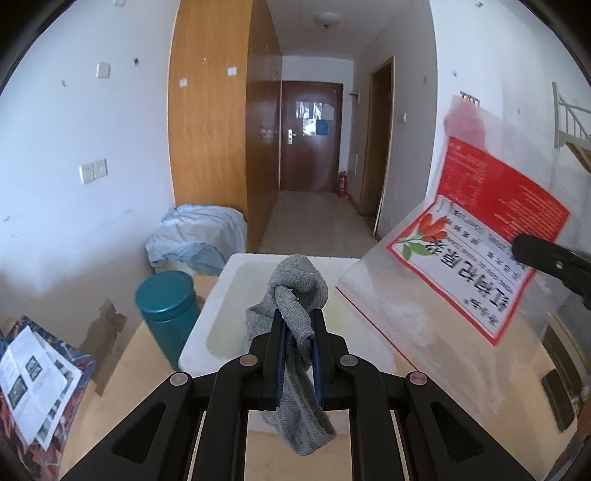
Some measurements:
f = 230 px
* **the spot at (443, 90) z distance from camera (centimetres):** 97.0
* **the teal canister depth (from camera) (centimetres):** 22.7
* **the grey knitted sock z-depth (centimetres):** 11.5
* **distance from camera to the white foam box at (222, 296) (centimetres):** 22.6
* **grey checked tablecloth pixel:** Not found.
